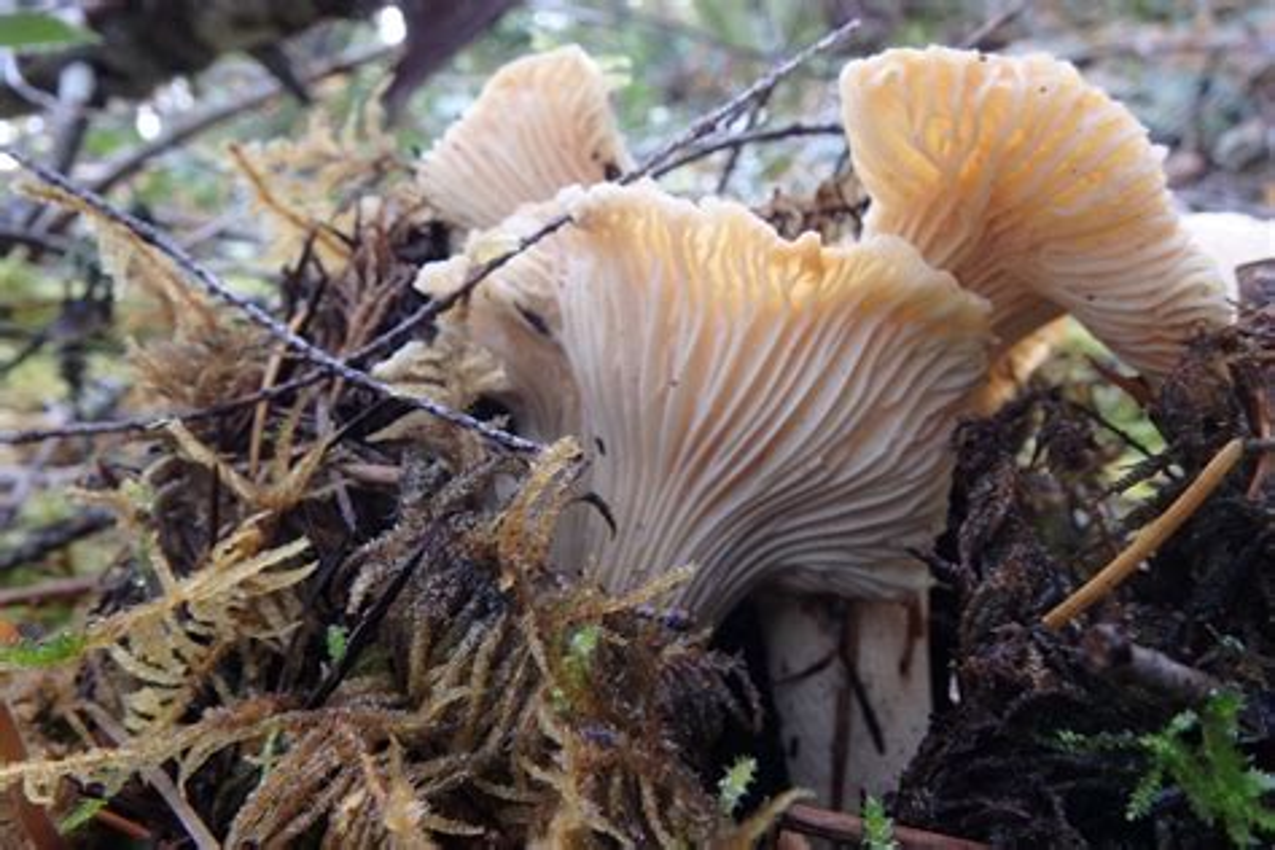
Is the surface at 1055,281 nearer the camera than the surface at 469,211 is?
Yes.
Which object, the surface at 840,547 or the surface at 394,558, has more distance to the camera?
The surface at 840,547.
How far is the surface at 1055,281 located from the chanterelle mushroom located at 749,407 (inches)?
1.6 inches.
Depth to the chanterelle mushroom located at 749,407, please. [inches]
7.9 inches.
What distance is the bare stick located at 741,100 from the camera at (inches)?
8.6 inches.
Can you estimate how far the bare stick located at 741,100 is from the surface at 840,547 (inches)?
2.3 inches.
